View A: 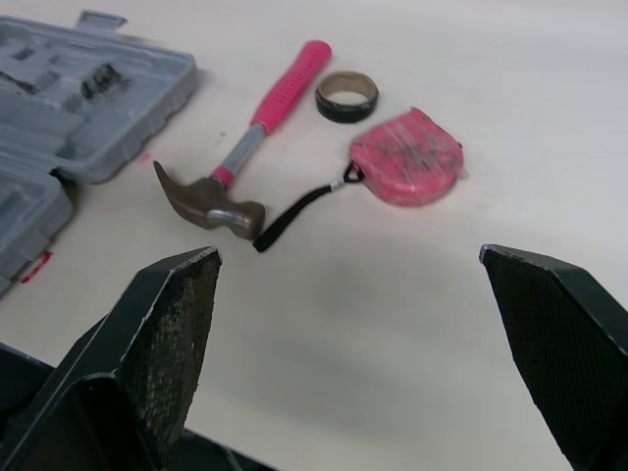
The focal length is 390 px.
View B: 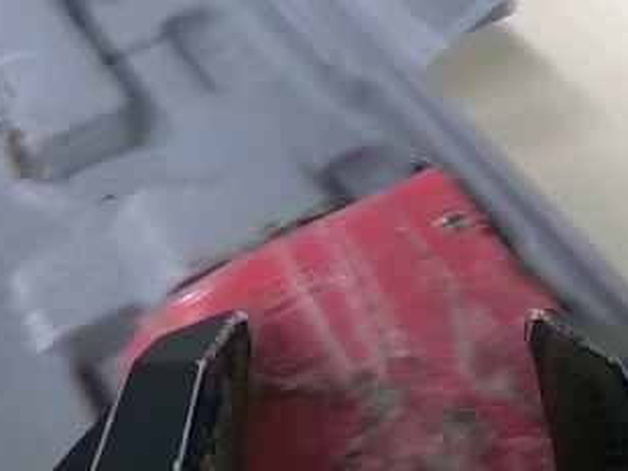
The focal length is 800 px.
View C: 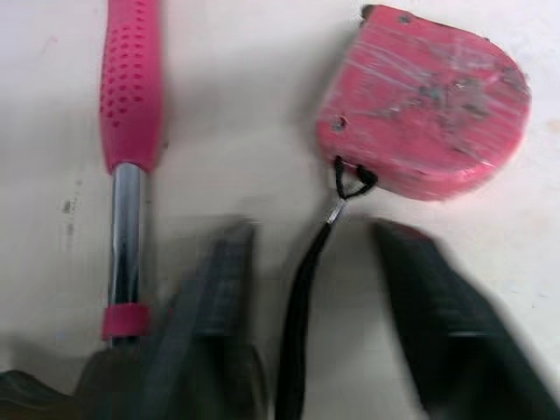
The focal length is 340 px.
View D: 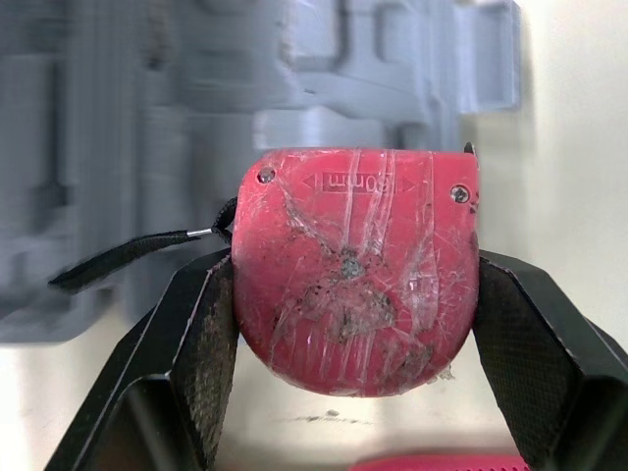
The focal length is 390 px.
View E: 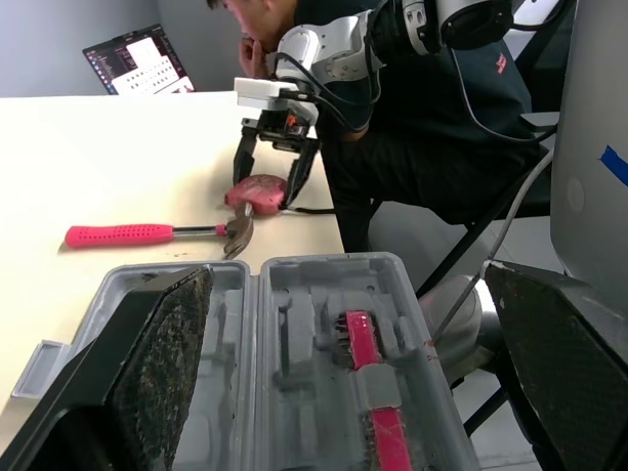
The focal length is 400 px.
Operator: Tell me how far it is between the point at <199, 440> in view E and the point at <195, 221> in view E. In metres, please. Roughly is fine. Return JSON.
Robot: {"estimate_m": 0.23}
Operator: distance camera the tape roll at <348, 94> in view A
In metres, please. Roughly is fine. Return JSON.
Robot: {"estimate_m": 0.28}
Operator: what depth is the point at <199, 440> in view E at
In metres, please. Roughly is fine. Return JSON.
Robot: {"estimate_m": 0.24}
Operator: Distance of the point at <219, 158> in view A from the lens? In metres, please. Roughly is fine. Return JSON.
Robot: {"estimate_m": 0.25}
